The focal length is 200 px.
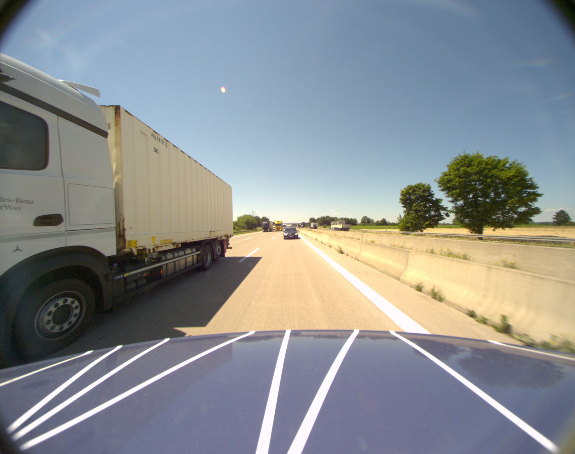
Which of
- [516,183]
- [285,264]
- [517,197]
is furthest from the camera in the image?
[517,197]

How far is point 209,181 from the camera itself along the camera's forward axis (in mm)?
7834

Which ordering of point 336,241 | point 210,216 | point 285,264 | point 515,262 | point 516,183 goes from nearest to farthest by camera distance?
point 515,262 → point 210,216 → point 285,264 → point 336,241 → point 516,183

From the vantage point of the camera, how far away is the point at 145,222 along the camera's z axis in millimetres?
4296

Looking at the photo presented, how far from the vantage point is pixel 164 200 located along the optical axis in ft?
16.2

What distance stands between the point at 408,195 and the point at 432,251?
124ft

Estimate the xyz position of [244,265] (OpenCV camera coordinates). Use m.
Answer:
(-1.95, 1.60, 8.89)

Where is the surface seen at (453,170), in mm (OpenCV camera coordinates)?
(23368, -8410, 28702)

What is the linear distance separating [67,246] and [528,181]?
1569 inches

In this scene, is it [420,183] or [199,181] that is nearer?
[199,181]

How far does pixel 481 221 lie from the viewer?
27202mm

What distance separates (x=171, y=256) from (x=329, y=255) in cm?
775

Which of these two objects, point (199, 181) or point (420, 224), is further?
point (420, 224)

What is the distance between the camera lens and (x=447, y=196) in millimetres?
29283

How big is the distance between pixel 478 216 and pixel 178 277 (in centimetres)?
3469

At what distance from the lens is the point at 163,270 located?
4924 millimetres

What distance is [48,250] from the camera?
2.55 m

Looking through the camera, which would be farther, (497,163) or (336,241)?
(497,163)

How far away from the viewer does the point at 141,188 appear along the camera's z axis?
4.19 meters

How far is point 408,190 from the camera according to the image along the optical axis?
3961 centimetres

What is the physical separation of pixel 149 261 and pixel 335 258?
26.1 feet

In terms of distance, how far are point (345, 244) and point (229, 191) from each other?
6854mm

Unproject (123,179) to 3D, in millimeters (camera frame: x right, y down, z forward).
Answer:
(-3088, -922, 3766)
